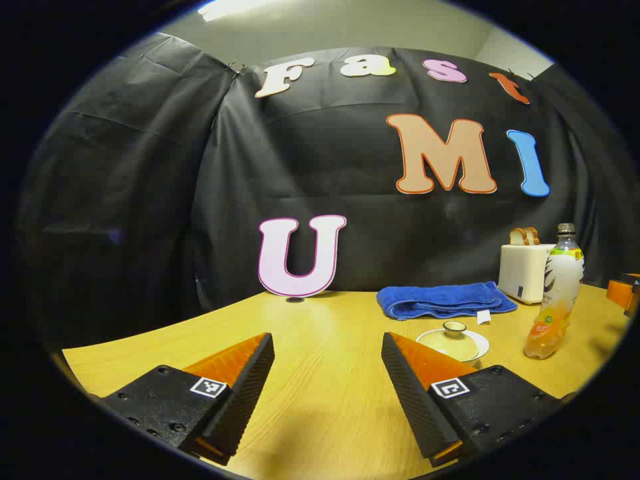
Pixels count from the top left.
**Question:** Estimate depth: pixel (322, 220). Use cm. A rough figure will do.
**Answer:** From the lens, pixel (322, 220) is about 69 centimetres away.

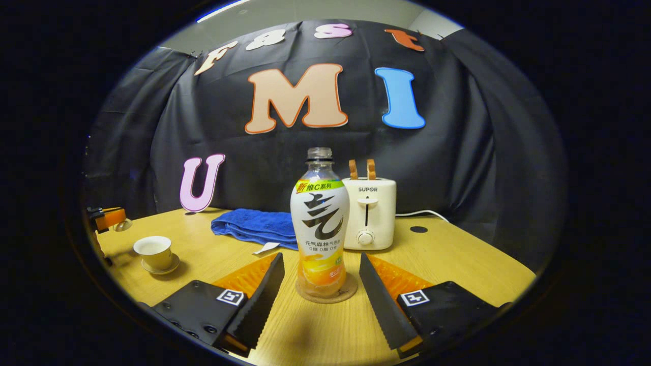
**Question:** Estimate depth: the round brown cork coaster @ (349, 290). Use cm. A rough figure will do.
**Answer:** From the lens, the round brown cork coaster @ (349, 290) is about 19 centimetres away.

